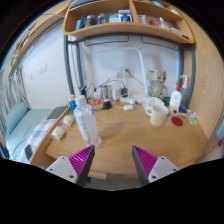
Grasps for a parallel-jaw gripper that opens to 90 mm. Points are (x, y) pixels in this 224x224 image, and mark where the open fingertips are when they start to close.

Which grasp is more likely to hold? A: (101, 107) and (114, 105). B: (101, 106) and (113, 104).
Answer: B

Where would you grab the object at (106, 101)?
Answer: [[101, 106], [113, 103]]

